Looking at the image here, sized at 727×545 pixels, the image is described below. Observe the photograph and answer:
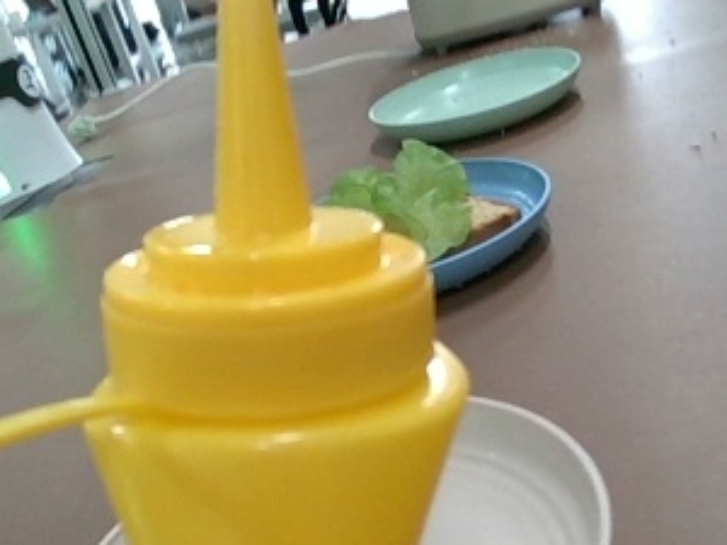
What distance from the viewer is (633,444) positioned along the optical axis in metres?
0.365

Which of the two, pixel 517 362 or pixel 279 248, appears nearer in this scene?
pixel 279 248

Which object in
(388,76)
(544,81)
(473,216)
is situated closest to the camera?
(473,216)

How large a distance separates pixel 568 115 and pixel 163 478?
2.465ft

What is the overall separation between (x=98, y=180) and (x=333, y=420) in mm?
1042

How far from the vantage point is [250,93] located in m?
0.104

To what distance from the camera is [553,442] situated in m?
0.340

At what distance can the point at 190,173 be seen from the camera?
3.287 ft

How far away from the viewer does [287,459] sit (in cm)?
9.8

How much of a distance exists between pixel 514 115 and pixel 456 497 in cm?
52.5

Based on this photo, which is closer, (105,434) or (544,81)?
(105,434)

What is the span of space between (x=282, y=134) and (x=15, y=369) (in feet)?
1.876

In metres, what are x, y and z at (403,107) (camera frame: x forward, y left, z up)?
(0.940, -0.040, 0.159)

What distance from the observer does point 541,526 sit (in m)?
0.320

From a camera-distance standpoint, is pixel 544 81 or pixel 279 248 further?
pixel 544 81

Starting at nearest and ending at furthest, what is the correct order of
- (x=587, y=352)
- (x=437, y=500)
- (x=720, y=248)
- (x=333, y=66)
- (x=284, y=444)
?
(x=284, y=444), (x=437, y=500), (x=587, y=352), (x=720, y=248), (x=333, y=66)

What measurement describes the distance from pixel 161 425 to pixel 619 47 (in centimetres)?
95.7

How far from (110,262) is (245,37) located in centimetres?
71.4

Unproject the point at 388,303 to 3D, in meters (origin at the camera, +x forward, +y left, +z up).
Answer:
(0.103, -0.003, -0.004)

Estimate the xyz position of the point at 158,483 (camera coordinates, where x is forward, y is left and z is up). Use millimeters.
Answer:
(100, 22, -23)

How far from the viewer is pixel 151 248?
10.7cm

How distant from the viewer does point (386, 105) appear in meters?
0.948

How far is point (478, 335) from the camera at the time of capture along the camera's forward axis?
1.605 feet
